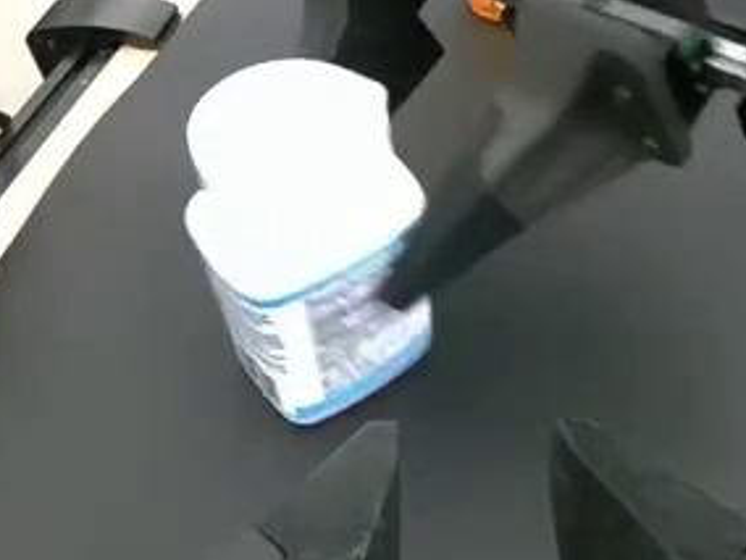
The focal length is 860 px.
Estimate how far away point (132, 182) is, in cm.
29.1
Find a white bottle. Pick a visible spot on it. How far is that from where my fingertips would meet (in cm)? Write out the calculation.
Where the fingertips would meet: pixel (475, 452), depth: about 10.9 cm
White bottle: pixel (303, 209), depth: about 18.2 cm
Forward = object depth - fingertip depth = 18.2 - 10.9 = 7.3 cm
Right of the fingertips: about -3.0 cm
Down from the fingertips: about -3.9 cm
Straight-line distance = sqrt(forward^2 + right^2 + down^2) = sqrt(7.3^2 + (-3.0)^2 + (-3.9)^2) = 8.8 cm
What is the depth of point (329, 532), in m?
0.072
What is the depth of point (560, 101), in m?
0.175
